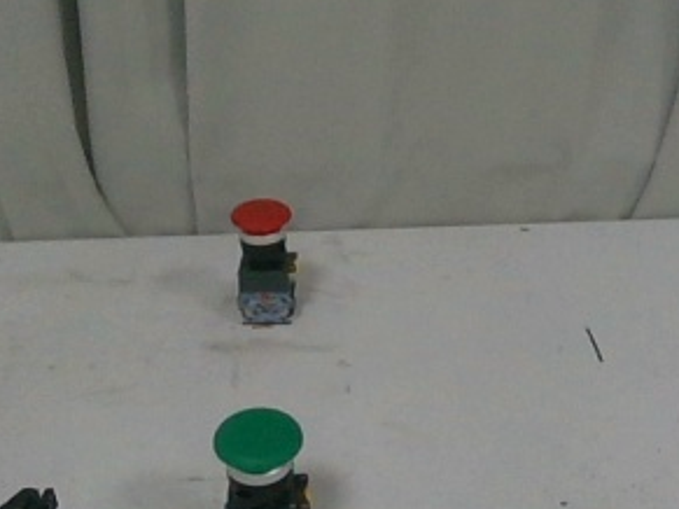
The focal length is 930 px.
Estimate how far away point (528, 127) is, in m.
0.654
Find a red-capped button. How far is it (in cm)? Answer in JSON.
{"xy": [257, 215], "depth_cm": 57.7}
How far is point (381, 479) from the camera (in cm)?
47.7
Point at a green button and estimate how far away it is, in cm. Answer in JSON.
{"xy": [257, 442], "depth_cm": 39.1}
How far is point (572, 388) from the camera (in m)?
0.538
